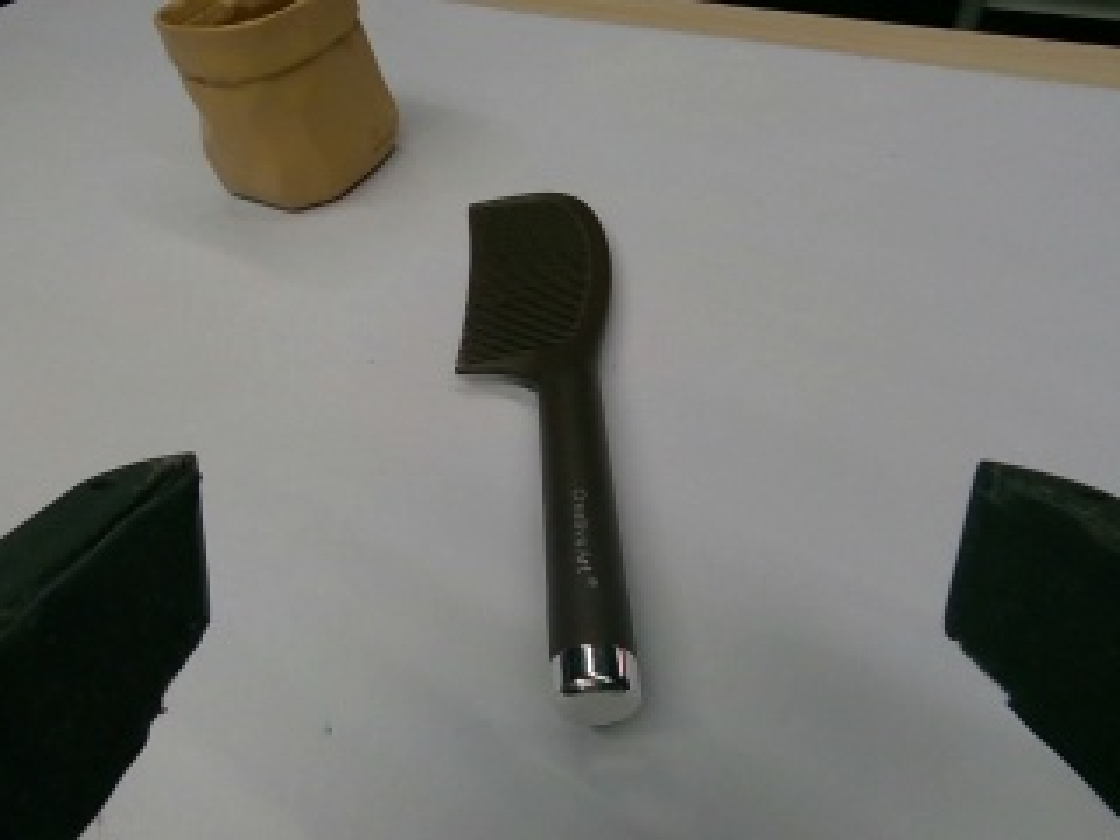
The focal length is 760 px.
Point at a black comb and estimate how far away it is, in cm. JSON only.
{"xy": [565, 386], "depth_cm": 22.3}
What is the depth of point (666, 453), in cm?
21.5
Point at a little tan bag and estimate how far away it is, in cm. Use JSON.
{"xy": [278, 96], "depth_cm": 29.0}
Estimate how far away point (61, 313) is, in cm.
29.9
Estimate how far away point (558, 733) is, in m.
0.17
